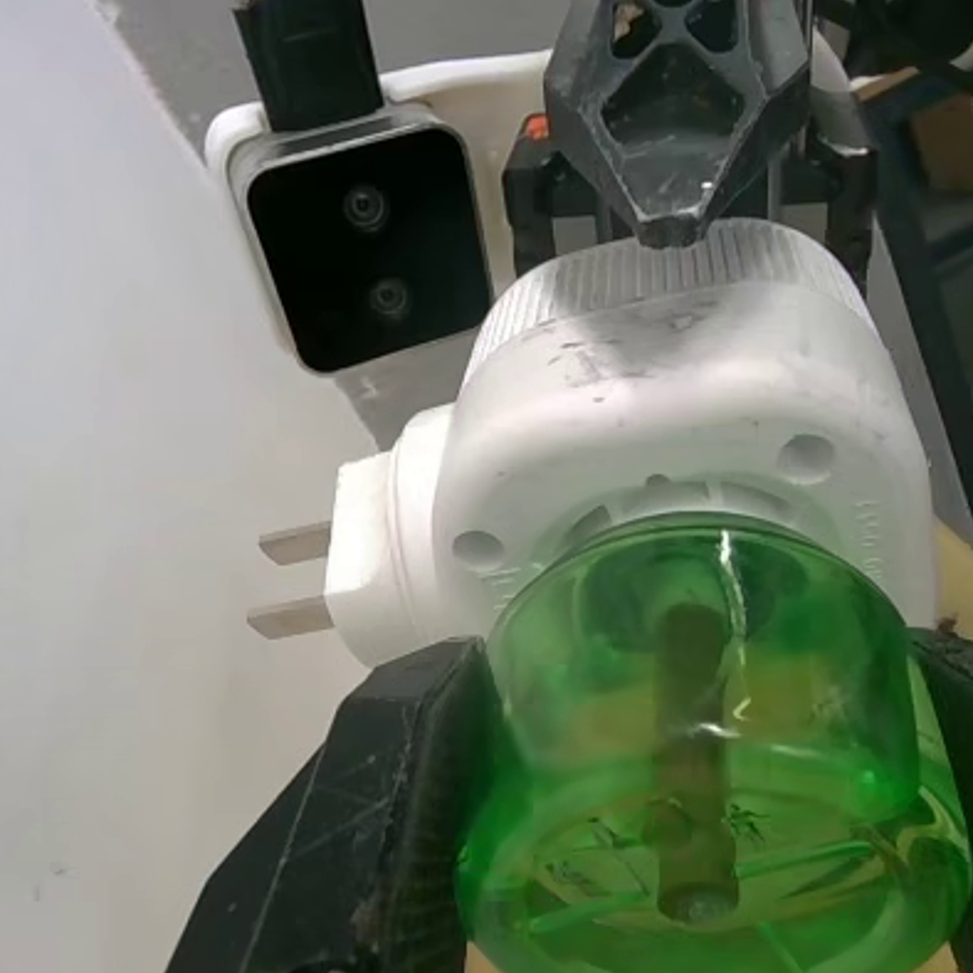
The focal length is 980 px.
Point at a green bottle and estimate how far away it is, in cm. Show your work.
Position in the image: (714, 826)
Endpoints: (487, 769), (949, 769)
Span in the image = 949 − 487 = 462 px
True span ≈ 3.8 cm
Distance = focal length × true span / span in the image = 980 × 3.8 / 462 = 8.1 cm
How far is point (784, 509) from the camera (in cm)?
10.0
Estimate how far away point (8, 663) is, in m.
0.26
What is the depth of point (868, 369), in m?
0.10
